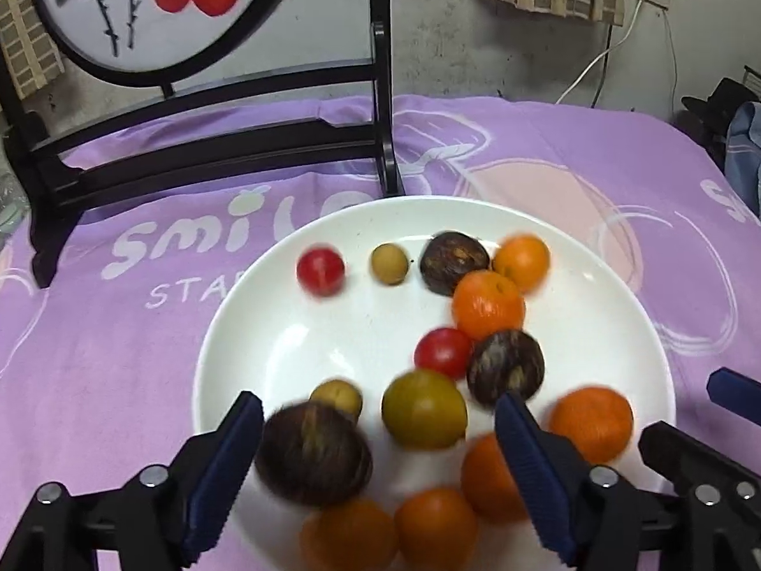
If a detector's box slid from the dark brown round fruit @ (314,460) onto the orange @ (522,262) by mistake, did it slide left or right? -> Right.
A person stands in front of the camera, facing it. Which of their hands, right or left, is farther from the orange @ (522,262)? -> Right.
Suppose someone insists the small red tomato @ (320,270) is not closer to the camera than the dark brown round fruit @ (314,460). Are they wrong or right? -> Right.
